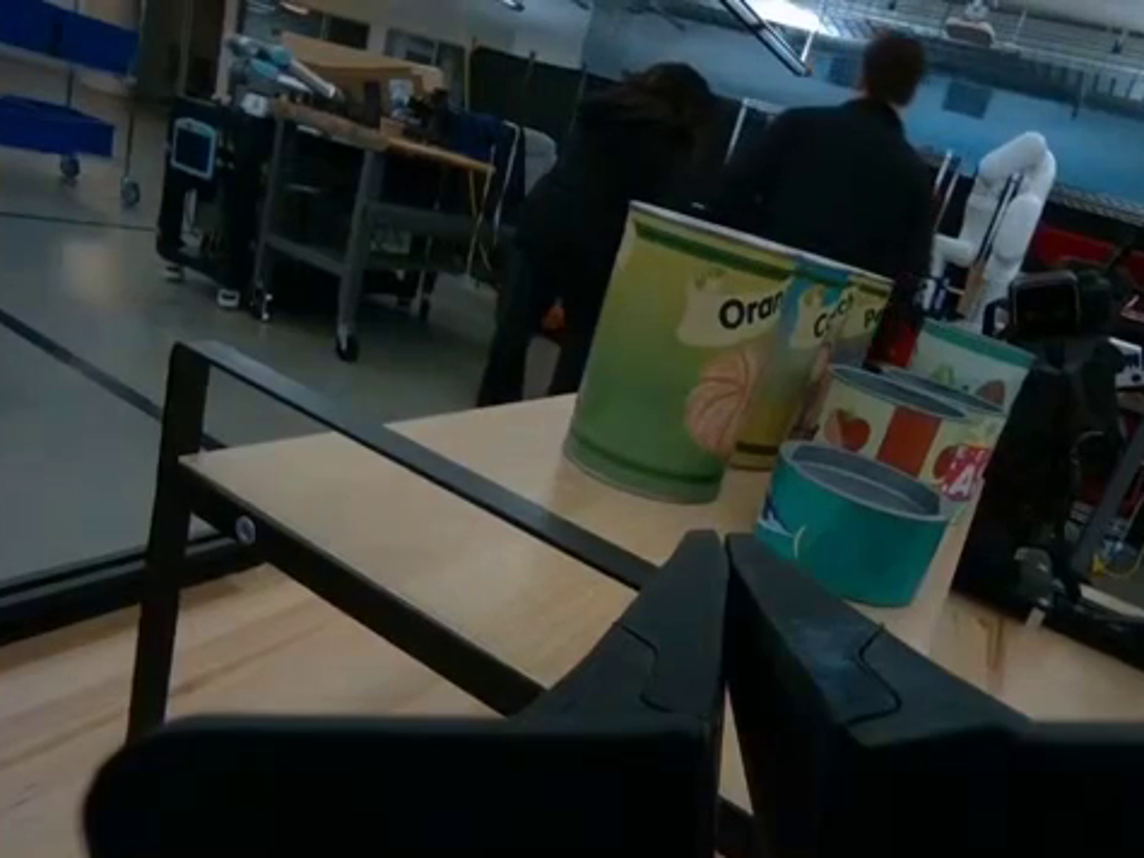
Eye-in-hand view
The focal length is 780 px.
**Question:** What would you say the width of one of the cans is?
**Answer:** 64 mm

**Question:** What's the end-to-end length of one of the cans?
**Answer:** 98 mm

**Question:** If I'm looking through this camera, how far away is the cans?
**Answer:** 275 mm

